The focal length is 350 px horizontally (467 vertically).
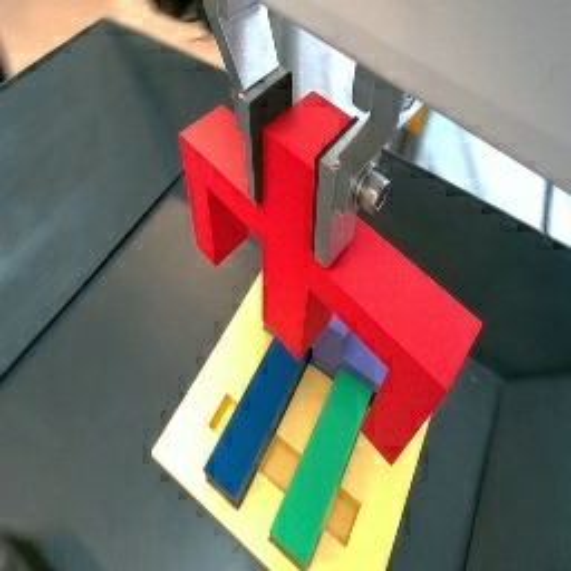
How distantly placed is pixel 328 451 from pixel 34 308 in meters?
0.402

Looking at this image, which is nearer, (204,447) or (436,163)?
(204,447)

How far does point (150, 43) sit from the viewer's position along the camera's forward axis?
508 mm

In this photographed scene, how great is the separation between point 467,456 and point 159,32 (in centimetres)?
67.1

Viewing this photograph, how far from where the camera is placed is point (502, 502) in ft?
1.161

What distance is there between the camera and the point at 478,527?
0.356m

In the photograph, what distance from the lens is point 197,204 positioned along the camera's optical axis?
0.203 m

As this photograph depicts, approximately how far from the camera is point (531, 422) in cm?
37.9

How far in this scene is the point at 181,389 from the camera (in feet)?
1.414

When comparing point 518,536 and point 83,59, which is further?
point 83,59

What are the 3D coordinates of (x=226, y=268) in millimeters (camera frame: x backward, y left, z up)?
(-510, 77, 18)

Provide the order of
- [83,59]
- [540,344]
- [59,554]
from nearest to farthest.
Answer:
[59,554]
[540,344]
[83,59]

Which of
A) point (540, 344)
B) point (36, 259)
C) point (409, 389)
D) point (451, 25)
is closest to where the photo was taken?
point (451, 25)

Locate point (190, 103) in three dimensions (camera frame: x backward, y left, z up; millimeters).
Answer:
(-522, 133, 205)

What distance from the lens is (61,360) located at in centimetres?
44.6

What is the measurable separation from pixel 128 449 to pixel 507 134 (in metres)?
0.431

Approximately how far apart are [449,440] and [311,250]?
0.352 m

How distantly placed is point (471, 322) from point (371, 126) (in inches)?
2.87

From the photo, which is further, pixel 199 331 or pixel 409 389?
pixel 199 331

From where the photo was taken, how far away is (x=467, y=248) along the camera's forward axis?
388 mm

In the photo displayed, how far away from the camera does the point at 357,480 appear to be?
1.100 feet

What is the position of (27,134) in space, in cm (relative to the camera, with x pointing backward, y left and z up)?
(-46.3, 33.8, 15.2)

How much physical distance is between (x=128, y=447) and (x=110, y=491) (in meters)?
0.038
